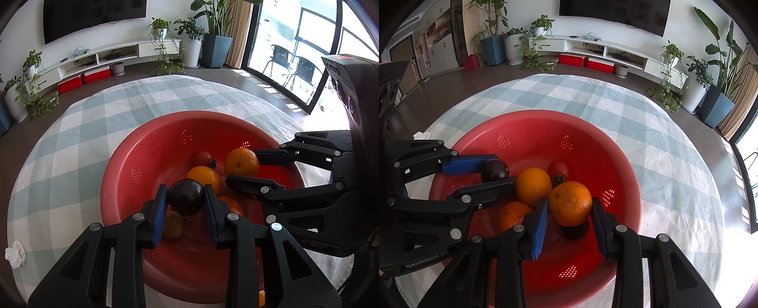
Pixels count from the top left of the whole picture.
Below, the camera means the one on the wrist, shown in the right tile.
- Distance of the red colander bowl seen at (526,139) from the lens?
- approximately 0.176 m
- Is the orange seen at (570,203) nearer the camera than the red tomato seen at (559,168), or is it the reverse?
- the orange
- For the log: distance between the mandarin seen at (514,216) and the dark purple fruit seen at (495,170)?
- approximately 0.044 m
- Estimate the true distance between the spot at pixel (546,72) and the spot at pixel (659,152).
- approximately 1.715 m
- camera to the dark purple fruit seen at (495,170) distance pls
- approximately 0.115 m
- What distance is the mandarin seen at (514,216) from the camera at?
- approximately 0.113 m
- Determine the distance from the red tomato seen at (559,168) to the red colander bowl seen at (526,139).
- approximately 0.061 m
- Quick one: the spot at pixel (647,99) or the spot at pixel (522,246), which is farther out from the camera?
- the spot at pixel (647,99)
